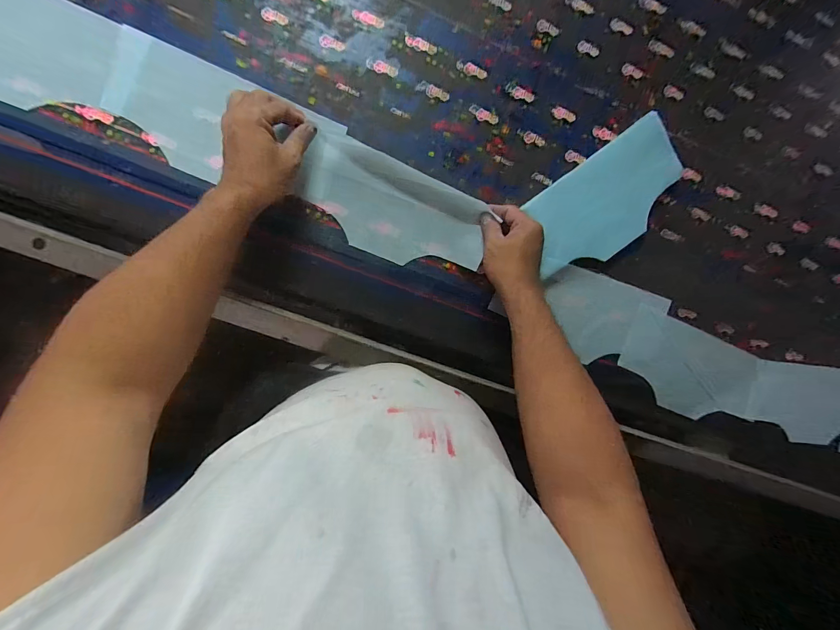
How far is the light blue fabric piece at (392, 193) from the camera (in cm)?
49.9
